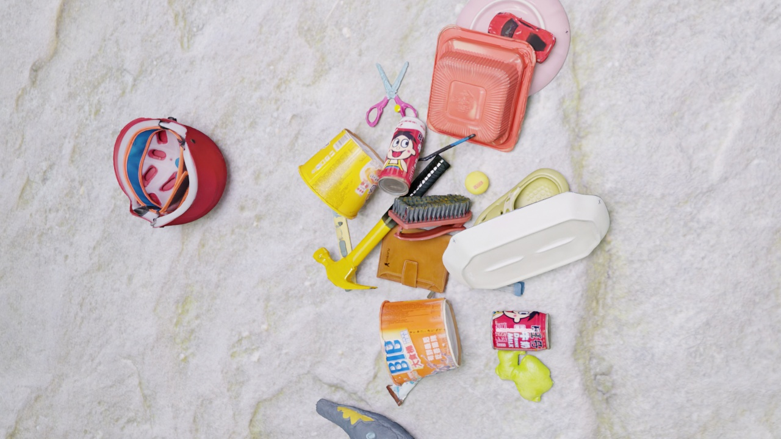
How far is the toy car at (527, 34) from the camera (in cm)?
86.2
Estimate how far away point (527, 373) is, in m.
0.95
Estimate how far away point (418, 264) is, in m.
0.99
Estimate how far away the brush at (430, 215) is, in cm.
94.3
